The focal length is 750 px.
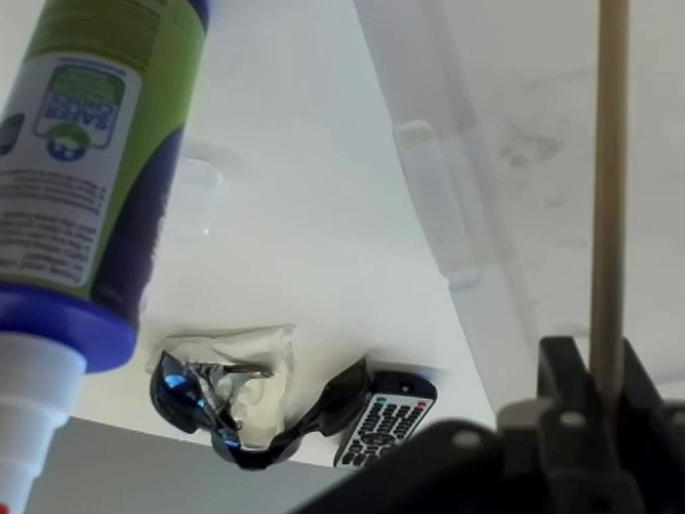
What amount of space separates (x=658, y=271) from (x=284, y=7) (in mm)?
165

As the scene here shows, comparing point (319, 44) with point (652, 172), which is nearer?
point (652, 172)

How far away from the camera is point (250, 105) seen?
33.4 centimetres

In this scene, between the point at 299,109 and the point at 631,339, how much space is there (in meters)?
0.17

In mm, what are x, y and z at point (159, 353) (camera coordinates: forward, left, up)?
(543, 126, -68)

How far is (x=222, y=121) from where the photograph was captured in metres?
0.34

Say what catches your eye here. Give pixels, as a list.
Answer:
- stick (610, 158)

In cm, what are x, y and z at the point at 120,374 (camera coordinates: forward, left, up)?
(59.8, 16.7, -9.1)

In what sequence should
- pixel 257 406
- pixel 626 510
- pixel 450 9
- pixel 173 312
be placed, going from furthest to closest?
pixel 257 406
pixel 173 312
pixel 450 9
pixel 626 510

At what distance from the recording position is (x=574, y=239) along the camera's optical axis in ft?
0.81

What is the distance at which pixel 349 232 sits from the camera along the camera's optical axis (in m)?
0.41

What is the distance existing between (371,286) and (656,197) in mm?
245

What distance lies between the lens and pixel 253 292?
0.48 metres

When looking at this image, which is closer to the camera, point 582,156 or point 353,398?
point 582,156

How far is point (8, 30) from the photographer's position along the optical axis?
12.27 inches

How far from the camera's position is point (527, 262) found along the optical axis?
0.25 m

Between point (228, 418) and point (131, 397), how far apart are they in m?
0.08

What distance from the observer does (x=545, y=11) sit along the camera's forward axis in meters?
0.22
